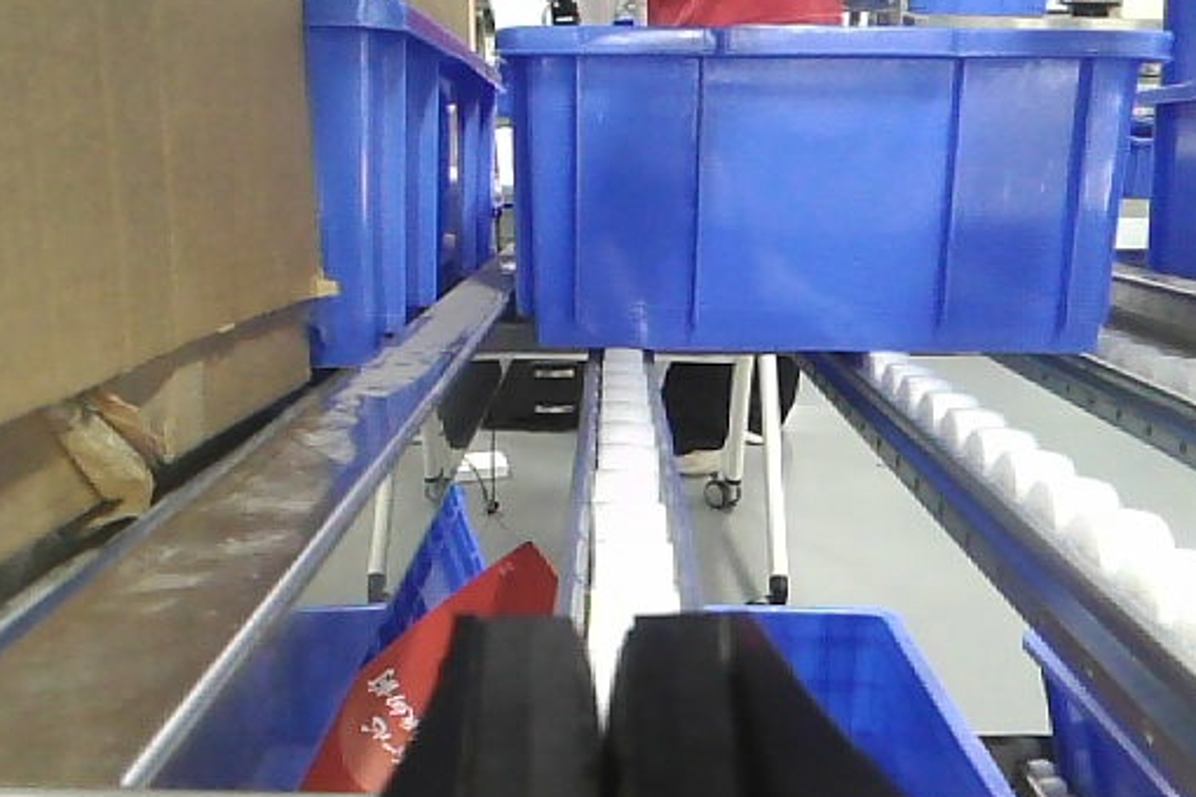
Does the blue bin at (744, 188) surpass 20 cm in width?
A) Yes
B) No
B
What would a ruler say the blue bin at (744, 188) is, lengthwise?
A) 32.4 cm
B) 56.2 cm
A
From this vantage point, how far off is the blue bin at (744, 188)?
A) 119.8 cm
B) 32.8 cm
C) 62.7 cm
C
